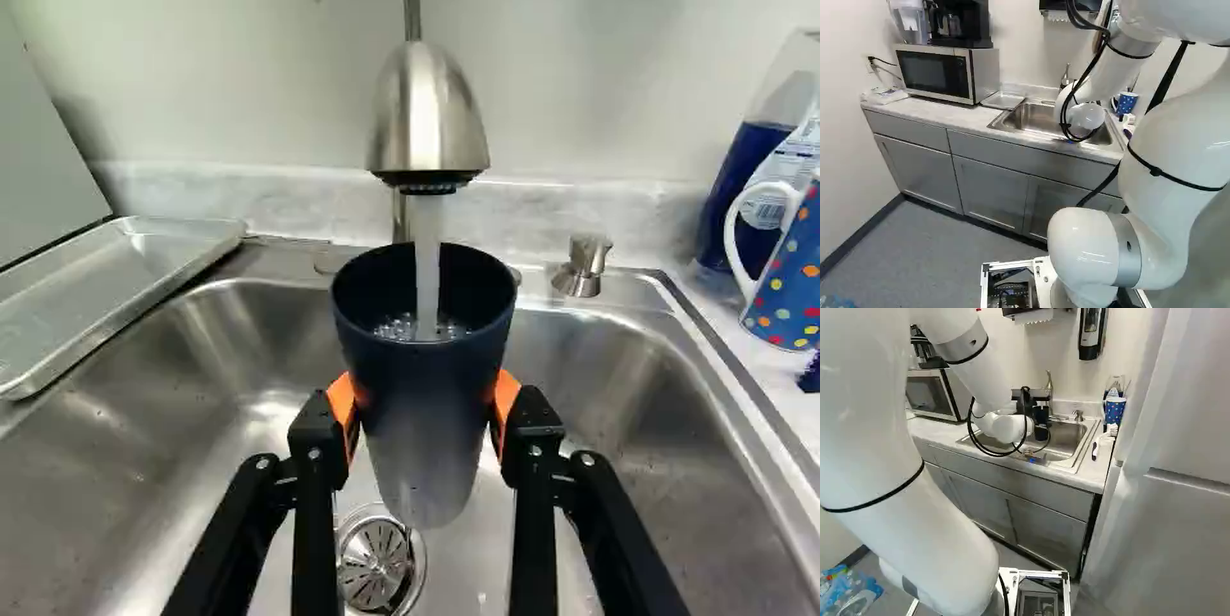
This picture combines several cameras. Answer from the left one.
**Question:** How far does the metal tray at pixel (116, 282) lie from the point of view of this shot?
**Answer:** 36.7 centimeters

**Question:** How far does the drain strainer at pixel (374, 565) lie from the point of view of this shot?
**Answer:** 33.9 centimeters

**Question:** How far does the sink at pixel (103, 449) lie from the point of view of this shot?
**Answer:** 28.6 centimeters

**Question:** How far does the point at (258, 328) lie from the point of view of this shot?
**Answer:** 40.8 centimeters

